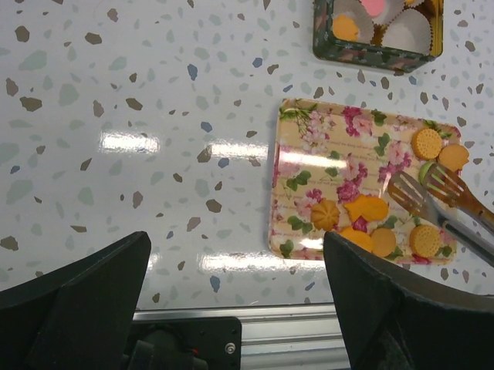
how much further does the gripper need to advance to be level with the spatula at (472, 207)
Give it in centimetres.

12.5

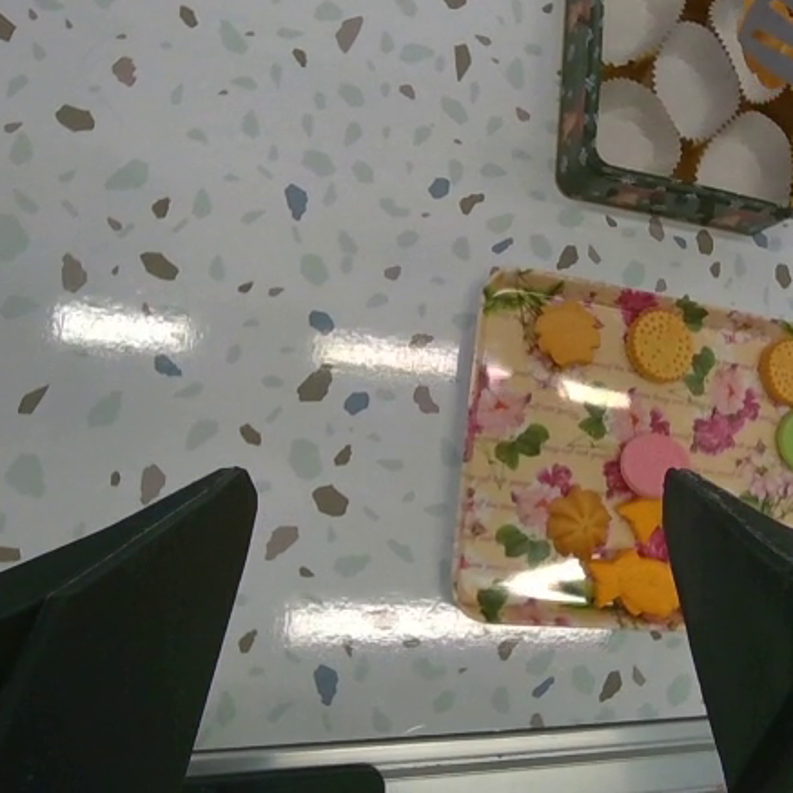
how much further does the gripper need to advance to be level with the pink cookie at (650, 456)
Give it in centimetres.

17.5

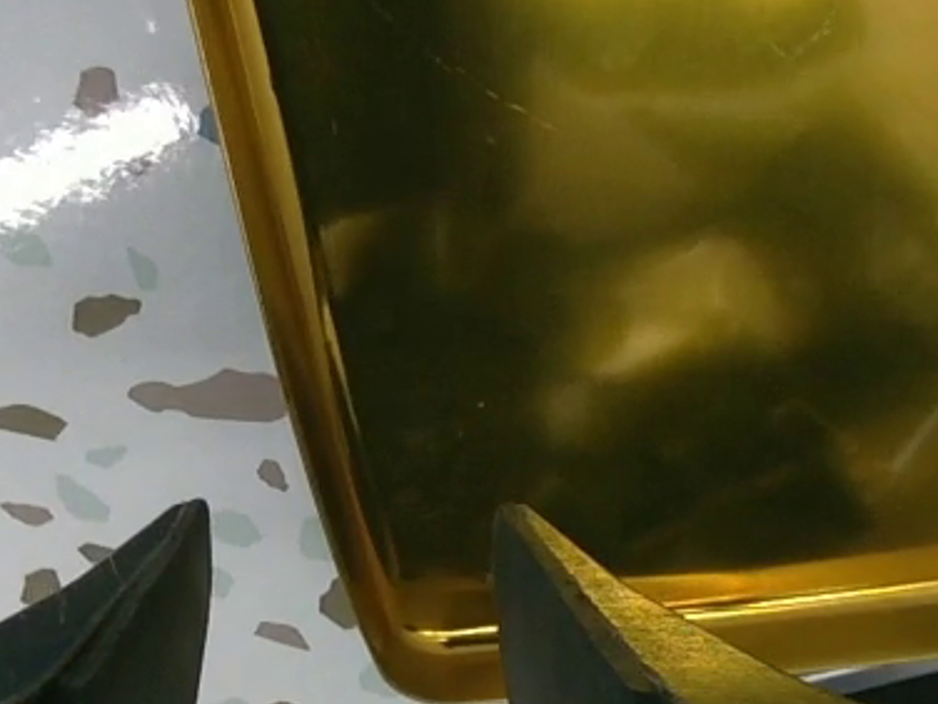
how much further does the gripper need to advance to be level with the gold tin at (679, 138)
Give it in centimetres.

4.5

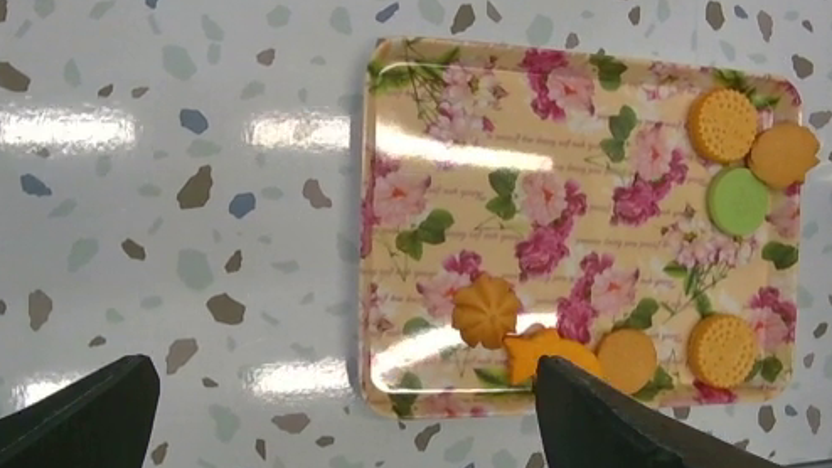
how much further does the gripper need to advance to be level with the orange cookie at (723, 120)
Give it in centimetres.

25.9

